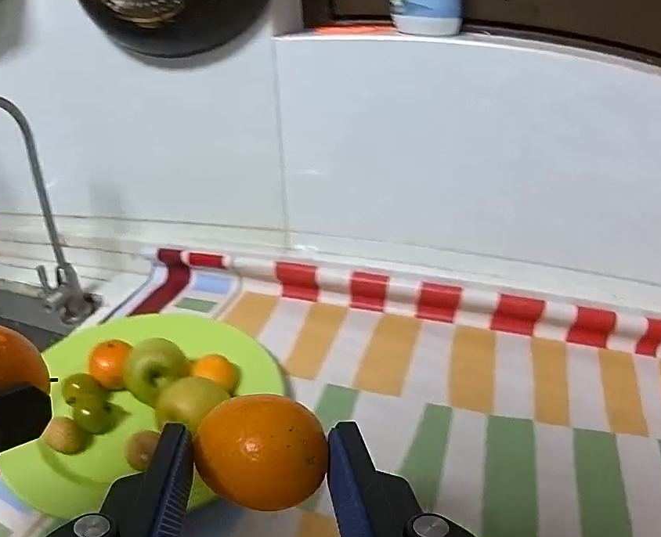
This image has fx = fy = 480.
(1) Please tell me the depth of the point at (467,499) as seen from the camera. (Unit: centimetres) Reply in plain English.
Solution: The point at (467,499) lies at roughly 26.9cm from the camera.
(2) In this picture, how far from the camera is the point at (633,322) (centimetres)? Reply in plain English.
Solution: The camera sees the point at (633,322) at a depth of 37.8cm.
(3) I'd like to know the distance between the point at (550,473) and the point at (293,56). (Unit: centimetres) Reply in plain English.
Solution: Measured in 3D, the distance from the point at (550,473) to the point at (293,56) is 38.0cm.
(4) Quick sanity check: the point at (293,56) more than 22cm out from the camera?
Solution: Yes
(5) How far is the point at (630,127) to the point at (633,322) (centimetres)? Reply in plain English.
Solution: The distance from the point at (630,127) to the point at (633,322) is 16.9cm.
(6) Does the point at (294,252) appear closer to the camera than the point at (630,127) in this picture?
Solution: No
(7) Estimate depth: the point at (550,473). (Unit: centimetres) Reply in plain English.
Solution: Looking through the camera, the point at (550,473) is about 28.3cm away.
